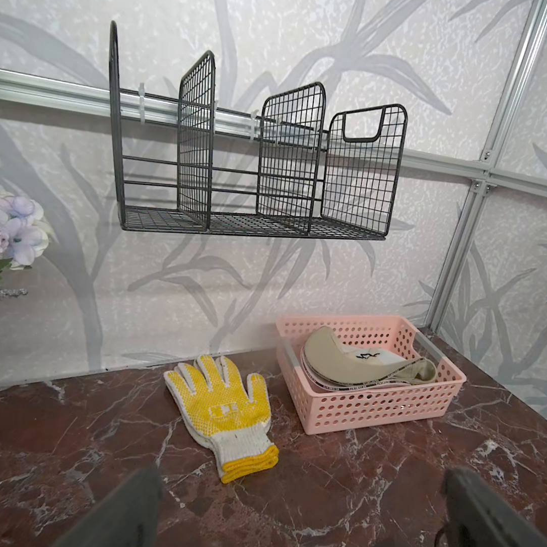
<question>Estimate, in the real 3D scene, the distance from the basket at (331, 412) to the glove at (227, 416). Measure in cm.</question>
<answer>About 15.5 centimetres.</answer>
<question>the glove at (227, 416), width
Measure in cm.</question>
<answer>About 12.9 centimetres.</answer>
